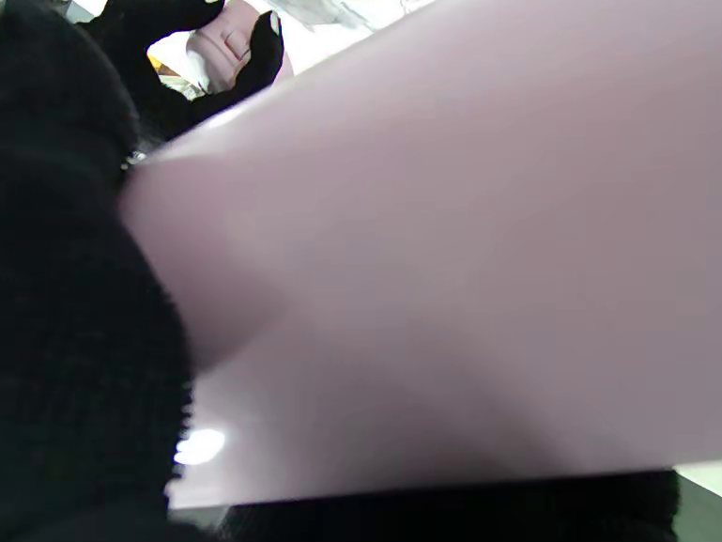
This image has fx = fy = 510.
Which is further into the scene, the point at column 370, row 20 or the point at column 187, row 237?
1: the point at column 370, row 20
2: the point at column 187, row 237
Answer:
1
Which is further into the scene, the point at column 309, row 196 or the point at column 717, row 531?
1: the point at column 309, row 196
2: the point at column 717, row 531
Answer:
2
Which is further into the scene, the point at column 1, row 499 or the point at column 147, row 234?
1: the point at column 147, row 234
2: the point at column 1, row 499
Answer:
1
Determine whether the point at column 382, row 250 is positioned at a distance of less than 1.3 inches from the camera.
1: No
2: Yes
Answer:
1
